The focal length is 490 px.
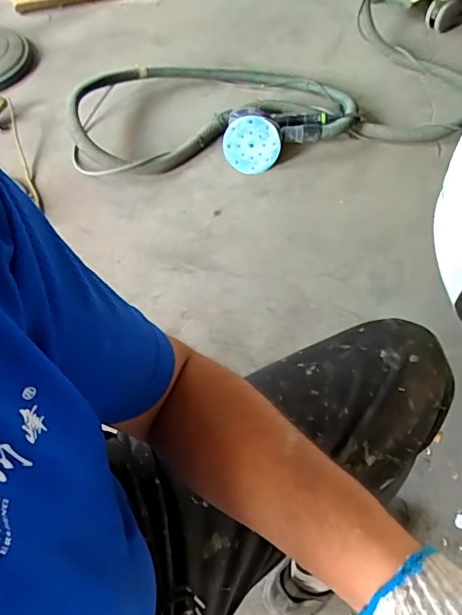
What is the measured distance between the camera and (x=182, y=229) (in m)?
1.24

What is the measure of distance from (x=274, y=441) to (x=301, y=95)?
4.755 ft

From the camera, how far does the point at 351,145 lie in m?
1.44

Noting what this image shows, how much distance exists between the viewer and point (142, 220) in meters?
1.28

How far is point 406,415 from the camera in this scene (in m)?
0.45

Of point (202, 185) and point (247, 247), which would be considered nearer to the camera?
point (247, 247)

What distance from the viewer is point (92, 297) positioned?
0.905ft

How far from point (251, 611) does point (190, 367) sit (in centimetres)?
58.5

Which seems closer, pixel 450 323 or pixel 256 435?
pixel 256 435

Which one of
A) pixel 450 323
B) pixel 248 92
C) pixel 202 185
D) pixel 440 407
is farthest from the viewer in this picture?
pixel 248 92

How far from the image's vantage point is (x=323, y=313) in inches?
43.10

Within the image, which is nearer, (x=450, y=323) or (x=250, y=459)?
(x=250, y=459)

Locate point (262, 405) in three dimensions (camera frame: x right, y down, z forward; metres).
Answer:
(0.020, 0.065, 0.315)

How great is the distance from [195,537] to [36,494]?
0.24 m

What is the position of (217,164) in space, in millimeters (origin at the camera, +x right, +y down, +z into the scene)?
(-35, -391, 1430)

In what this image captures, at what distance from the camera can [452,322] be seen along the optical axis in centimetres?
105.5

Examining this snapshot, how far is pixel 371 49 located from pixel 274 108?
0.41 metres

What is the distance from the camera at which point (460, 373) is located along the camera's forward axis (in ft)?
3.30

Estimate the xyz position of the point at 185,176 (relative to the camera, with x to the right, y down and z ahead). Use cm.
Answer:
(-12.7, -36.0, 143.7)

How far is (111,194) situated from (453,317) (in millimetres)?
899

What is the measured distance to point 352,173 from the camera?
138.2 centimetres

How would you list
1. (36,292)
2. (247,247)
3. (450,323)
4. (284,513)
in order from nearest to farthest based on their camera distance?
(36,292) < (284,513) < (450,323) < (247,247)

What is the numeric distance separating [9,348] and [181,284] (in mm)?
953
